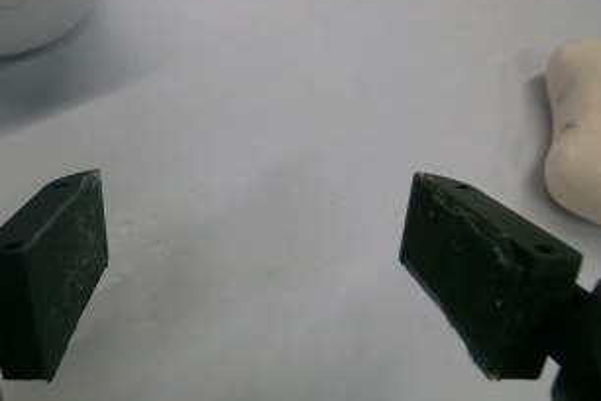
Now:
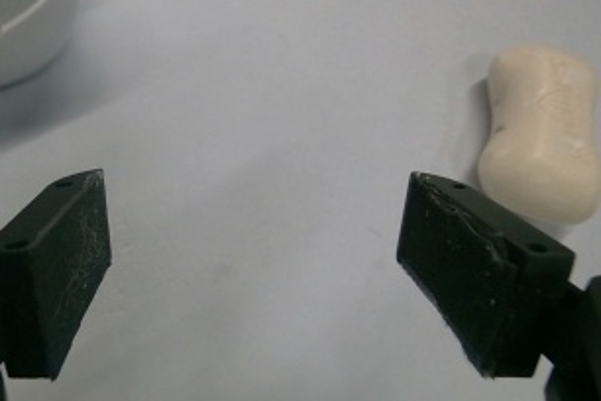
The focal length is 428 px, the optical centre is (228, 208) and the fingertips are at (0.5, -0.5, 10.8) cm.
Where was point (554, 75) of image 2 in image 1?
out of view
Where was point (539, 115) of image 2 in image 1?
out of view
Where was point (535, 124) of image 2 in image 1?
out of view
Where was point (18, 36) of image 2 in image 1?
out of view
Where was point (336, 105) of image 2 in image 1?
[385, 96]
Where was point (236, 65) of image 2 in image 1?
[275, 48]
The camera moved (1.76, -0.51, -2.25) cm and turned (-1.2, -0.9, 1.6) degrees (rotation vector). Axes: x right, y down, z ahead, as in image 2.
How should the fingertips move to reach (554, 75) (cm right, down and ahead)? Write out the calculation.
Match in image 1: out of view, so can't triangulate
Estimated depth: about 19.5 cm
Right of the camera: about 15.1 cm
Down from the camera: about -6.1 cm
From the fingertips = (right, down, depth) - fingertips = (15.1, -6.1, 19.5) - (0.5, -0.5, 10.8) = (14.6, -5.6, 8.7) cm
Is that point where the fingertips would close? no
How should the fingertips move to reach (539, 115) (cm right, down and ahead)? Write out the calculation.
Match in image 1: out of view, so can't triangulate
Estimated depth: about 18.6 cm
Right of the camera: about 13.7 cm
Down from the camera: about -4.1 cm
From the fingertips = (right, down, depth) - fingertips = (13.7, -4.1, 18.6) - (0.5, -0.5, 10.8) = (13.2, -3.6, 7.8) cm
Is that point where the fingertips would close? no
